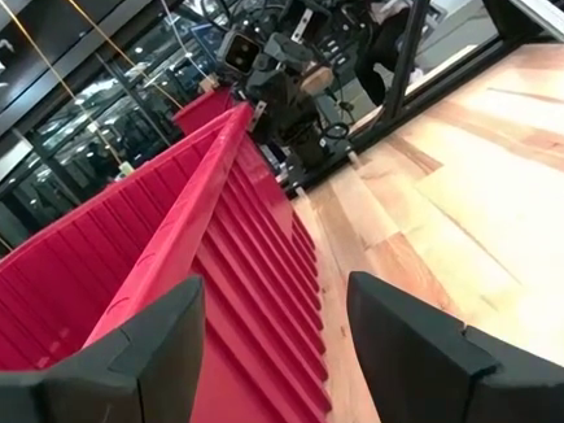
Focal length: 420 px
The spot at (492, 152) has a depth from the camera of 47.6 centimetres.
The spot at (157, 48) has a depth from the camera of 458.6 centimetres.
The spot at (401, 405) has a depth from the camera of 8.1 centimetres.
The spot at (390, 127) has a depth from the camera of 74.5 centimetres.
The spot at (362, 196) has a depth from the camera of 58.4 centimetres.
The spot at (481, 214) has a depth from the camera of 40.0 centimetres.
